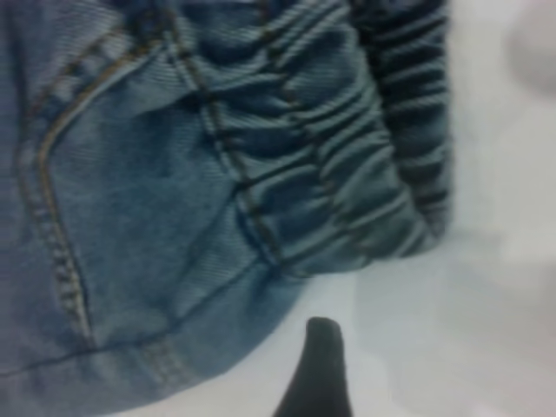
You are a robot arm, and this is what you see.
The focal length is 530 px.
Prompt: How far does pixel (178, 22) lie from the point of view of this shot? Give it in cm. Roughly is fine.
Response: 12

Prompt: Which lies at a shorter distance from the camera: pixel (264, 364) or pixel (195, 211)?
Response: pixel (195, 211)

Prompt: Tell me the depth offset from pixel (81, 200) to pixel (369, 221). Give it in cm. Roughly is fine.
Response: -3

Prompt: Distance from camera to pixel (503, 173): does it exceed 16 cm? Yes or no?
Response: no

